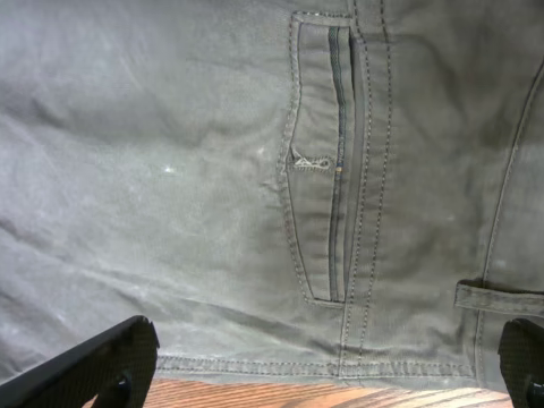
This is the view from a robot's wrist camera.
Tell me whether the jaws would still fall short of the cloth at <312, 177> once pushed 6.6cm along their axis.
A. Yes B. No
A. Yes
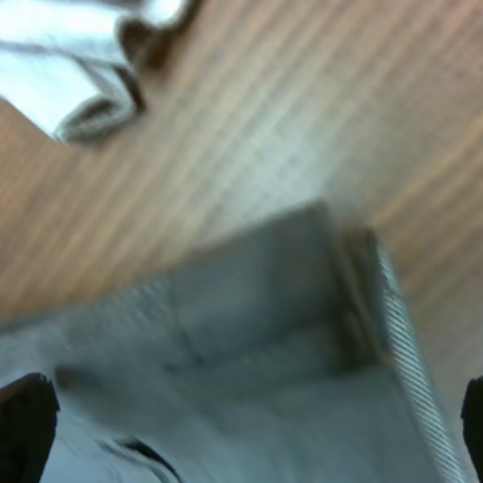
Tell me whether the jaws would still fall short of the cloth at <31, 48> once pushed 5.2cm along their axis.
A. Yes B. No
A. Yes
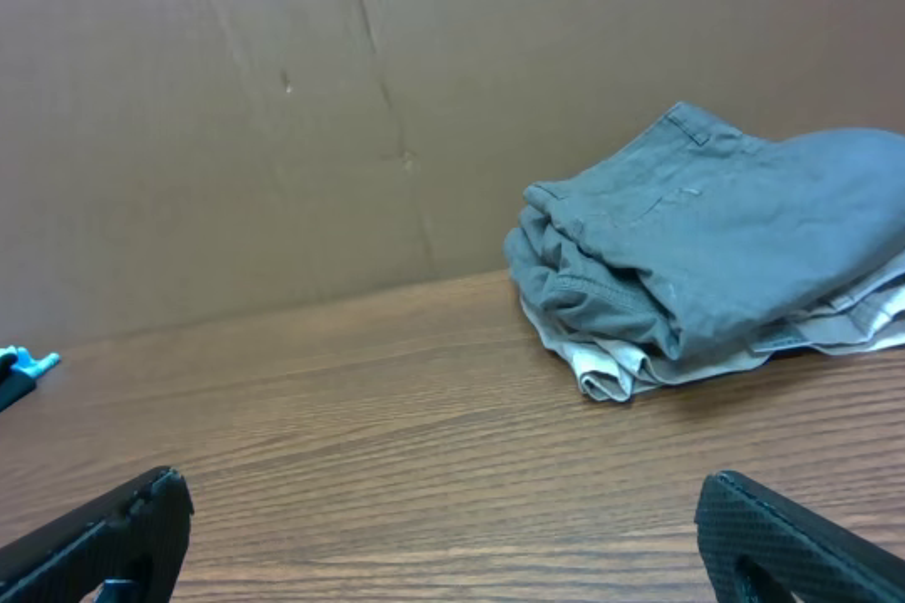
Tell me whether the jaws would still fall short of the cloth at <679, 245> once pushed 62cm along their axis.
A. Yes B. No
B. No
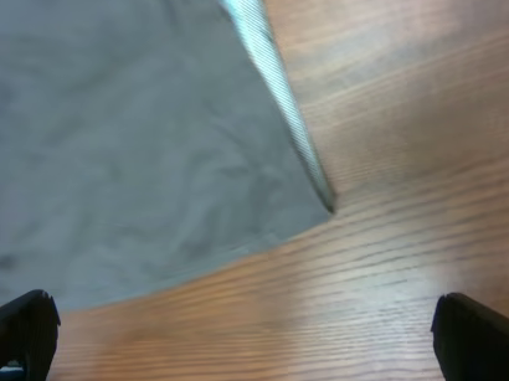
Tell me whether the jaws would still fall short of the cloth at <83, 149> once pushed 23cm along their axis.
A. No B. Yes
B. Yes
